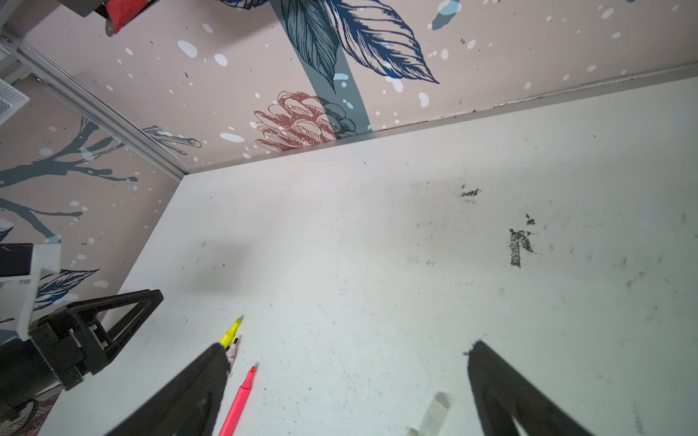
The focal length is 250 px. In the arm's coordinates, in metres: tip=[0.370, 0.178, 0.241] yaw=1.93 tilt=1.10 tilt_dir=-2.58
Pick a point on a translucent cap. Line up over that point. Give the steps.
Translucent cap: at (434, 412)
Going straight down, the gripper lands at: (424, 383)
Offset right in the picture ~ 0.006 m
Offset up in the picture ~ -0.025 m
Picture right, in the arm's axes = (cos(yaw), sin(yaw)) = (cos(1.93), sin(1.93)) = (-0.352, 0.936)
Picture up, in the arm's axes = (-sin(yaw), cos(yaw)) = (-0.936, -0.352)
Move = offset right * picture right + offset up * picture up = 0.006 * (-0.352, 0.936) + (-0.025) * (-0.936, -0.352) = (0.021, 0.014) m
Goal = tip + move = (0.370, 0.178) + (0.021, 0.014) = (0.391, 0.192) m
Distance to move = sqrt(0.021**2 + 0.014**2) = 0.025 m
Lined up before moving (within 0.02 m)? 0.025 >= 0.02, so no
